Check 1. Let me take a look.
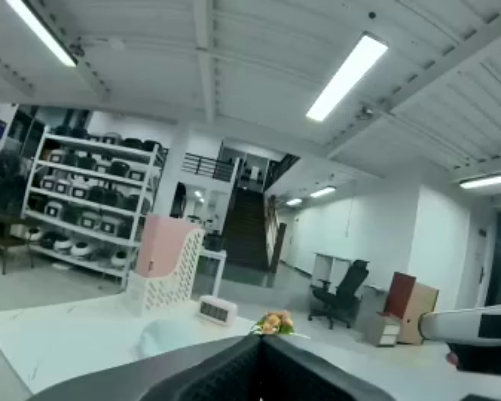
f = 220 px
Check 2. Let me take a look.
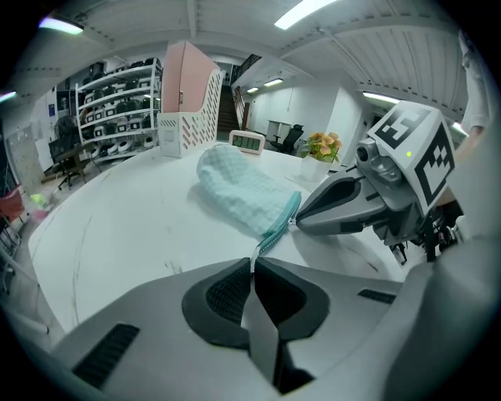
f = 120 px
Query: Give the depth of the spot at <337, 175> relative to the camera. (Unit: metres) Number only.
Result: 0.15
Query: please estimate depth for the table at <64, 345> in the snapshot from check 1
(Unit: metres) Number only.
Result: 0.33
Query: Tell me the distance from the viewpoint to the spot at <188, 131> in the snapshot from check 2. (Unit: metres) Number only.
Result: 0.29
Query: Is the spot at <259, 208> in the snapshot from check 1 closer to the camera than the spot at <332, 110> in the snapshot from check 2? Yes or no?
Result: no
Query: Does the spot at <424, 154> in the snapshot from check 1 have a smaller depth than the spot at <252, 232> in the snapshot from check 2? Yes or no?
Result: no
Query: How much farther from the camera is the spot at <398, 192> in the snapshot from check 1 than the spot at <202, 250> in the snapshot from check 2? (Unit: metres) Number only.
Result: 3.18
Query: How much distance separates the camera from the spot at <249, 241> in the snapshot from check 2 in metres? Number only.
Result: 0.13
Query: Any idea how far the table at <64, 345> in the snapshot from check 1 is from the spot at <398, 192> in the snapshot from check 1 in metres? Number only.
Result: 4.13
